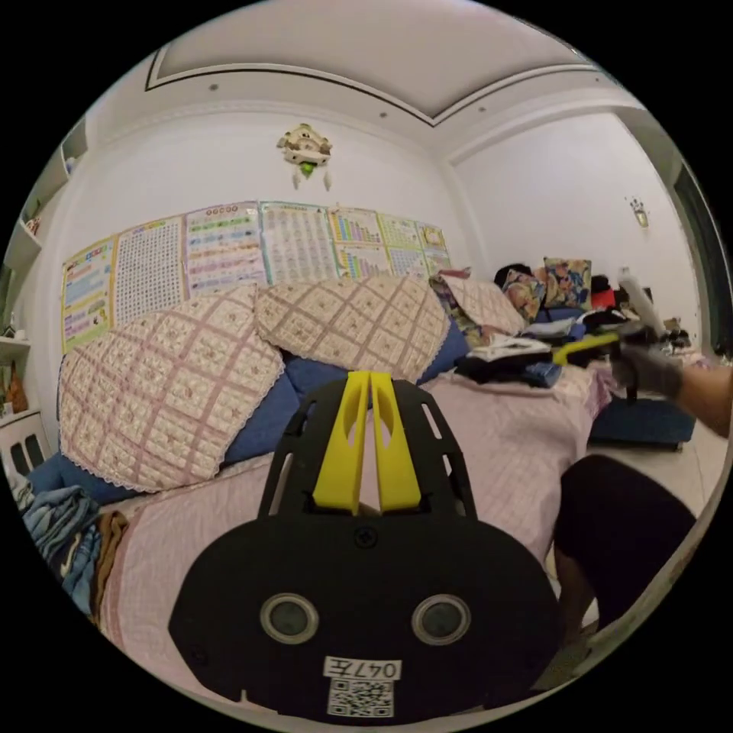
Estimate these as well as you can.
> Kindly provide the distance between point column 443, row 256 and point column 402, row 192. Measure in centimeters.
~78.2 centimeters
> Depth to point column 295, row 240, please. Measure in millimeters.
About 1153 millimeters from the camera.
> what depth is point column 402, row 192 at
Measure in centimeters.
It's roughly 164.6 centimeters from the lens.
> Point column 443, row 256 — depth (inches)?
Close to 75.6 inches.
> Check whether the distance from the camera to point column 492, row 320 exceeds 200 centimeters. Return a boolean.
false
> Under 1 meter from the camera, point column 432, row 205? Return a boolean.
false
